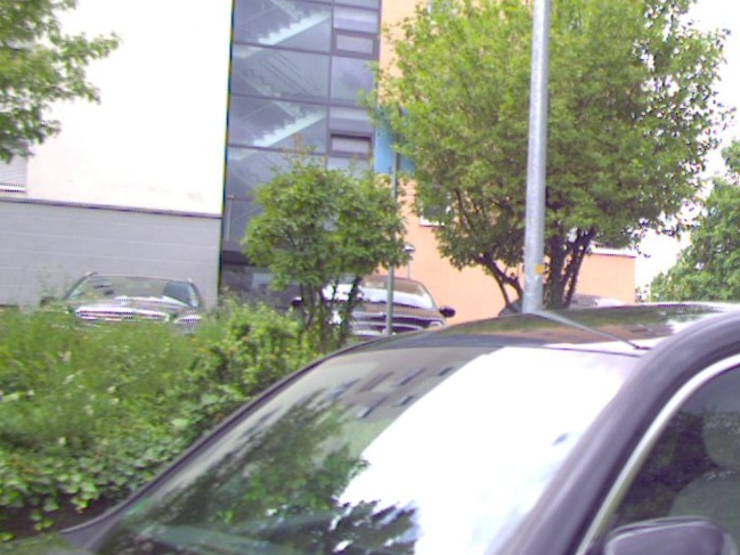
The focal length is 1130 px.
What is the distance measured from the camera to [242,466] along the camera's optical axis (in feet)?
9.24

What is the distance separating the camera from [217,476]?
111 inches

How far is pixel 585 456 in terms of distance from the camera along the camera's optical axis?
3042mm

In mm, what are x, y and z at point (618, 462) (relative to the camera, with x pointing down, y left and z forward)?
(492, -693, 3053)

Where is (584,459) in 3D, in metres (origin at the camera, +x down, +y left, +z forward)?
(0.48, -0.59, 3.05)

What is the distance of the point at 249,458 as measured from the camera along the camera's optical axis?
2.78m

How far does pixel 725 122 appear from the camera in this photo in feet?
32.5

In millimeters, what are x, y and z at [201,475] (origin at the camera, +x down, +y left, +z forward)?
(451, 384, 2739)

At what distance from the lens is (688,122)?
9.77 m

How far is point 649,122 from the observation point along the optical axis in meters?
9.79

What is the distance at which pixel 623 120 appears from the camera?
9.22 metres

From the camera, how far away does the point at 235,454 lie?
8.96 ft
